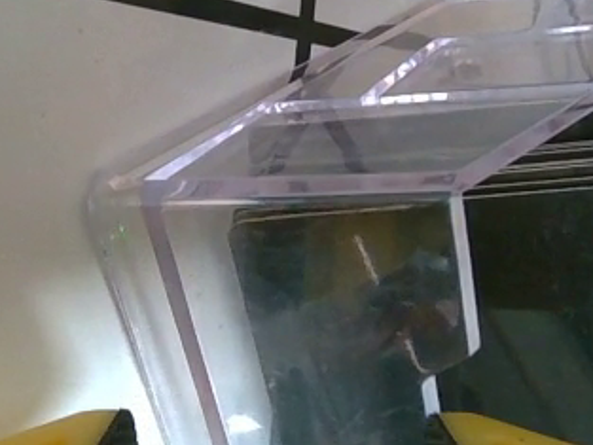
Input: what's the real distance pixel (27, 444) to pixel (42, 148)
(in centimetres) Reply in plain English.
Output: Pixel (27, 444) and pixel (42, 148) are 3.6cm apart.
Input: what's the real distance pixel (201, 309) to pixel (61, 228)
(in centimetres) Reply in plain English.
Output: Pixel (201, 309) and pixel (61, 228) are 2.8cm apart.
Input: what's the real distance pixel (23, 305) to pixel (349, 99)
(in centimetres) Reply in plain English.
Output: Pixel (23, 305) and pixel (349, 99) are 5.9cm apart.
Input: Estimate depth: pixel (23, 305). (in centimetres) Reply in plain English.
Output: The estimated depth of pixel (23, 305) from the camera is 9.6cm.
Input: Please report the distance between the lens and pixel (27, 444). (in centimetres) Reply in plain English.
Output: Pixel (27, 444) is at a depth of 8.1cm.
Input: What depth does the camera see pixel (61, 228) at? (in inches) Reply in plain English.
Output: Looking through the camera, pixel (61, 228) is about 3.9in away.
